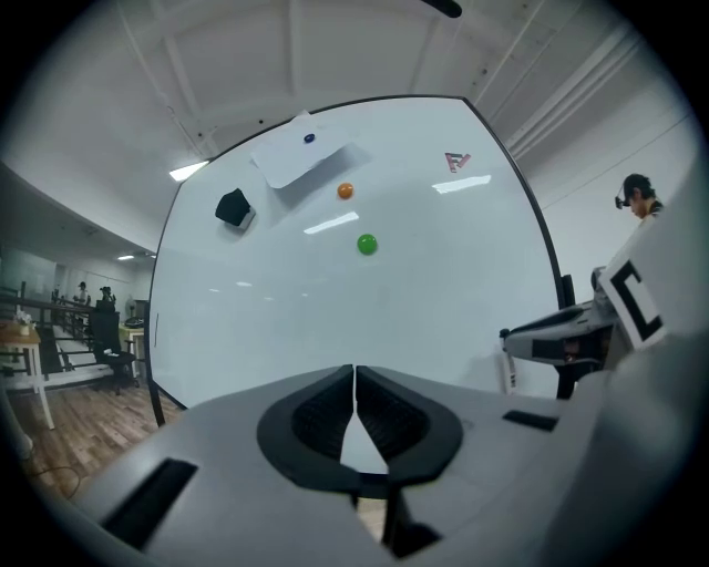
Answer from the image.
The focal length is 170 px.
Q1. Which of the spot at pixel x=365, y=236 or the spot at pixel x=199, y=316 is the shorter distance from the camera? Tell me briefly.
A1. Going with the spot at pixel x=365, y=236.

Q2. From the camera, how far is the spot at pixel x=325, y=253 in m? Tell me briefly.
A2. The camera is 0.279m from the spot at pixel x=325, y=253.

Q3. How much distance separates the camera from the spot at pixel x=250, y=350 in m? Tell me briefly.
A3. Looks like 0.278m.

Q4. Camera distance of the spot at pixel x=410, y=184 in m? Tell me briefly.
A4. Roughly 0.270m from the viewpoint.

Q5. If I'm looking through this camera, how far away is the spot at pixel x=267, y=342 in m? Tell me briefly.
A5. The depth is 0.273m.

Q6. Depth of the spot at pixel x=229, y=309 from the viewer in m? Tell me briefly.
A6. The spot at pixel x=229, y=309 sits about 0.305m away.

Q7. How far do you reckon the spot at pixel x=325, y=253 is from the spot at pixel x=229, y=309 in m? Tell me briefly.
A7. Roughly 0.240m.

